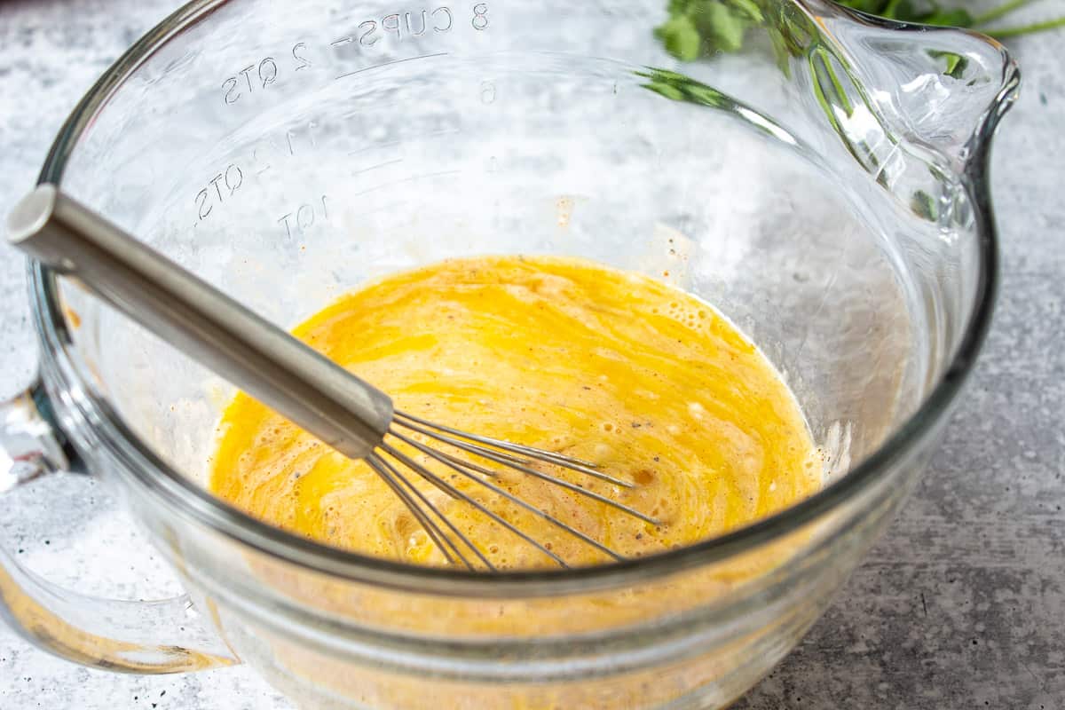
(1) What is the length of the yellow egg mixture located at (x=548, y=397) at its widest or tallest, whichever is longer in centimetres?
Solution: 16.9
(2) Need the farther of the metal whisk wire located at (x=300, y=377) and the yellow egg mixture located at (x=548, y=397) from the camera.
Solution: yellow egg mixture
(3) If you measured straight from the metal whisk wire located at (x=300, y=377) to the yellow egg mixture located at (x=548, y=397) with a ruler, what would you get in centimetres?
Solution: 14.9
